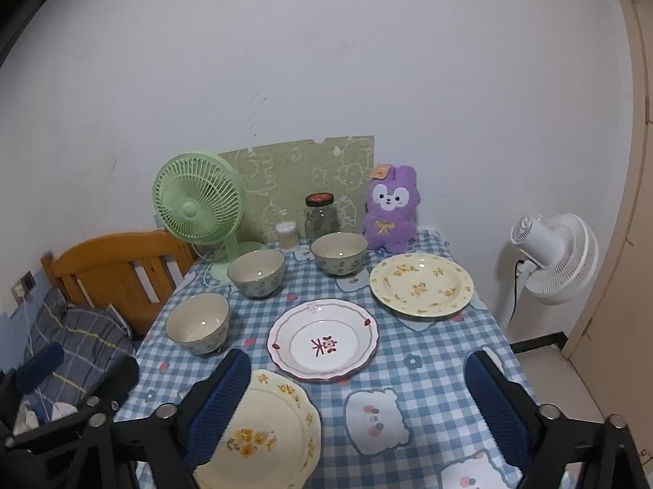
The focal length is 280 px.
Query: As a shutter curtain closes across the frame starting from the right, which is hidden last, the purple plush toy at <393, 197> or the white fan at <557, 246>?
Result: the purple plush toy
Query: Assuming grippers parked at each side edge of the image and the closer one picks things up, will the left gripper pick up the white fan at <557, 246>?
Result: no
